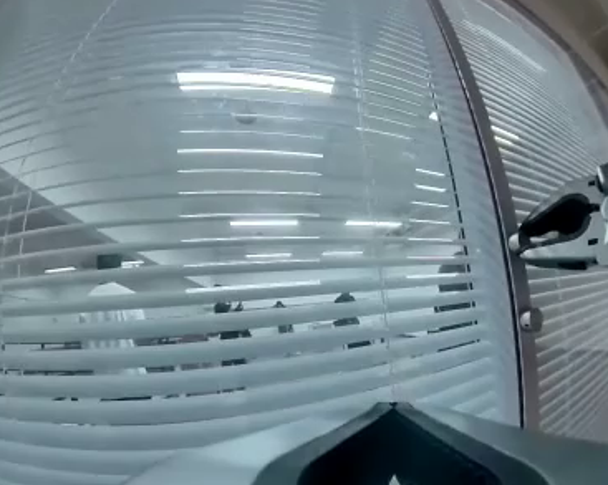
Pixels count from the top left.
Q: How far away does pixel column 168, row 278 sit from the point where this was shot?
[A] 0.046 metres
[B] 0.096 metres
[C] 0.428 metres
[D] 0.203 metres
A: D
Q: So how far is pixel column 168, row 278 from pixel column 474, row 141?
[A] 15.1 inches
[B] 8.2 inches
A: A
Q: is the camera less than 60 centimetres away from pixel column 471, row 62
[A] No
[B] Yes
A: B
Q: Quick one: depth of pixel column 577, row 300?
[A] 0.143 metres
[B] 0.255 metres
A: B
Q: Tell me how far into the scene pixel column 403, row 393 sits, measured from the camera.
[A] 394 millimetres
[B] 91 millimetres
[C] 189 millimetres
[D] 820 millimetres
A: C
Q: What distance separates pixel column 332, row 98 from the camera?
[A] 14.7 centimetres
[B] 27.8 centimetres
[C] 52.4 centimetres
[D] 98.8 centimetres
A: B
